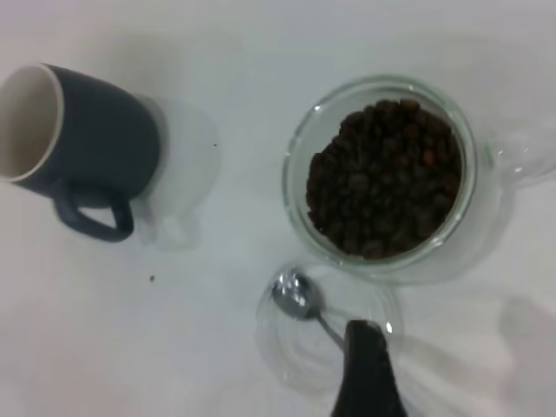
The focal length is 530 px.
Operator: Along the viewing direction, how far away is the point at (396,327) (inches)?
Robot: It's 11.7 in away.
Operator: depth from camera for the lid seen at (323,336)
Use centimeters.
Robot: Depth: 31.6 cm.
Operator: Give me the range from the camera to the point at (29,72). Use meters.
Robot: 0.341 m or so.
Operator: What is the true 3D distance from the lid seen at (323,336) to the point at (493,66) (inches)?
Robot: About 7.0 in, straight-line.
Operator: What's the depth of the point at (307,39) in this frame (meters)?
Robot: Its depth is about 0.339 m.
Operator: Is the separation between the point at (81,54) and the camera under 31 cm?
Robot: Nope.
